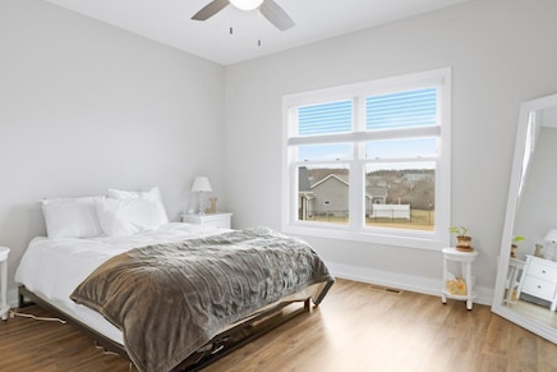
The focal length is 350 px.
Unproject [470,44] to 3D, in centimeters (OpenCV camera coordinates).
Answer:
(184, -136, 337)

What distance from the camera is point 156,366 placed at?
1.87 meters

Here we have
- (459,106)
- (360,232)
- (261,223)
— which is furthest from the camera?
(261,223)

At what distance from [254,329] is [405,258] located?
6.23 feet

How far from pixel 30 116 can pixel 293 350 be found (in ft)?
10.4

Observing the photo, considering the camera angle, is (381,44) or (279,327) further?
(381,44)

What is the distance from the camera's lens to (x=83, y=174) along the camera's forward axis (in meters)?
3.76

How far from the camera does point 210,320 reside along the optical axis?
2087 mm

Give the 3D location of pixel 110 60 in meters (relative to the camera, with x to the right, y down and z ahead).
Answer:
(-1.86, -1.38, 3.95)

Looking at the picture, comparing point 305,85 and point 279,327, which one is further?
point 305,85

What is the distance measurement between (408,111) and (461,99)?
562 millimetres

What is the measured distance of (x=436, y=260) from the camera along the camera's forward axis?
11.8 ft

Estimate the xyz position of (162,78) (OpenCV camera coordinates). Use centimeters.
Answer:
(-146, -135, 449)

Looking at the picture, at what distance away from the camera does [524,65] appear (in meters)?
3.10

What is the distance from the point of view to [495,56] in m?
3.25

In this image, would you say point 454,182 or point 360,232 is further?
point 360,232

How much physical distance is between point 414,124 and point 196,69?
2.99m

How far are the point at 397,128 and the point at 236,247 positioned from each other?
2.33 metres

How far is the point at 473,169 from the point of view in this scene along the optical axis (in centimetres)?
338

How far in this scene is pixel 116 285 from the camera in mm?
2038

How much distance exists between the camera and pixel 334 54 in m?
4.26

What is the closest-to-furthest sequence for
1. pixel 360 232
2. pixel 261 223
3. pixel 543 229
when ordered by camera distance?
1. pixel 543 229
2. pixel 360 232
3. pixel 261 223

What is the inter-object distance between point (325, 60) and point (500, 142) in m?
2.16
